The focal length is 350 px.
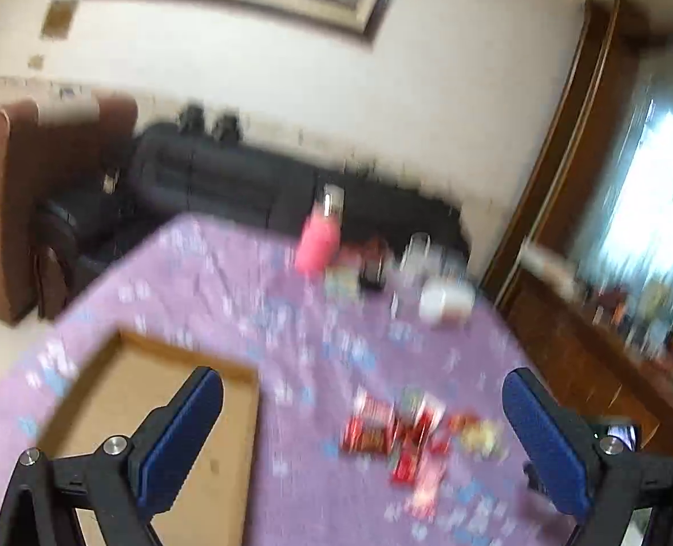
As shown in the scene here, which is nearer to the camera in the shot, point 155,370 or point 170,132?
point 155,370

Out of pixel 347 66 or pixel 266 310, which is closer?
pixel 266 310

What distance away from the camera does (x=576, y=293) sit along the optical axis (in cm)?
127.0

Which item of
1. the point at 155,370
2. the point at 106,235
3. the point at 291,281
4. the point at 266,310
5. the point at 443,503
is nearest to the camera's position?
the point at 443,503

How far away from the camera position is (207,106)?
1677mm

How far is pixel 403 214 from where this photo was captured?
5.826ft

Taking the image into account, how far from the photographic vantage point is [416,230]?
1785 mm

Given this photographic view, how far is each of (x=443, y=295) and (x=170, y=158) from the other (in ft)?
4.76

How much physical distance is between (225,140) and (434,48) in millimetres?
1228

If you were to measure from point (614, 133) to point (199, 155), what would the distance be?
2156 mm

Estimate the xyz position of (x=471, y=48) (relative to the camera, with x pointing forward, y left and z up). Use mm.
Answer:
(1584, -738, 1276)

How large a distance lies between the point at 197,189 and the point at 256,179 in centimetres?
29.5

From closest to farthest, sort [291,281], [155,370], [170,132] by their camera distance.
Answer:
1. [155,370]
2. [291,281]
3. [170,132]

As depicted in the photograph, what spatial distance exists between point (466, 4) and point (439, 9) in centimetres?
17.7

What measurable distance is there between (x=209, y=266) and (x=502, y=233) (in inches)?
75.83

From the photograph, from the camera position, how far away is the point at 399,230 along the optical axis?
5.827ft

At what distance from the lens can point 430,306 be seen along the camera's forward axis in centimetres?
79.3

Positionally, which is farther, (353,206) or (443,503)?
(353,206)

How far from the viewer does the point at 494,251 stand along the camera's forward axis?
206.9cm

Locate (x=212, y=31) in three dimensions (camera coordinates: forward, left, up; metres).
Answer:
(1.489, 0.701, 1.293)

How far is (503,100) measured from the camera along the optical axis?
1721 mm

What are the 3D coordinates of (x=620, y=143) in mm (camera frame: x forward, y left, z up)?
(1342, -1515, 704)

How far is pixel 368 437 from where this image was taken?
411 mm
